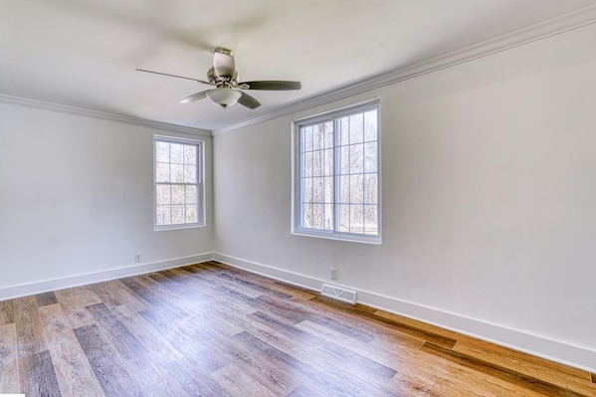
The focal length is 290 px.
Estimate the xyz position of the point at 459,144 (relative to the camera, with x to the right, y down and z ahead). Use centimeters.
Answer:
(149, -50, 267)

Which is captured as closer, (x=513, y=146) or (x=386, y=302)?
(x=513, y=146)

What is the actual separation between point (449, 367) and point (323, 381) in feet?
3.16

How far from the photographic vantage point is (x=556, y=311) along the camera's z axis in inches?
87.9

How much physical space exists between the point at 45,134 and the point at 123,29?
2716 millimetres

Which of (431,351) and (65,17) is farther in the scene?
(431,351)

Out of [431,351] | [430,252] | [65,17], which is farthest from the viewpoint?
[430,252]

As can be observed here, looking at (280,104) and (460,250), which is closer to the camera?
(460,250)

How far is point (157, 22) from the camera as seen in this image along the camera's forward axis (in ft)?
6.80

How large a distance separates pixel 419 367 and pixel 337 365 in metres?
0.61

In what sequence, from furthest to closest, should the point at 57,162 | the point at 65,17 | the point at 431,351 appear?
the point at 57,162, the point at 431,351, the point at 65,17

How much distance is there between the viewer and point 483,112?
254 centimetres

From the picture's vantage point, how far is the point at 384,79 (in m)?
3.10

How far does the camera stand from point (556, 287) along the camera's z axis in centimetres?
223

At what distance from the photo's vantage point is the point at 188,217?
5.43 metres

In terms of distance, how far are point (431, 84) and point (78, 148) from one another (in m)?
4.69

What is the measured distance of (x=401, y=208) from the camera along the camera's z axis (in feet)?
10.1

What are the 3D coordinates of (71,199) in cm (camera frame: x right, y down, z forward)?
(-324, 2, 405)

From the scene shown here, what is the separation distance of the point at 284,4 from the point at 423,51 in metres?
1.39

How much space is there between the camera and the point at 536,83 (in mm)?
2284

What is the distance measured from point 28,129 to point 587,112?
5.87m

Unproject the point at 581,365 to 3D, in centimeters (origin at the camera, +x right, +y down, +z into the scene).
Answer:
(208, 123, 213)

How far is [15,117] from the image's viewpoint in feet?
11.9
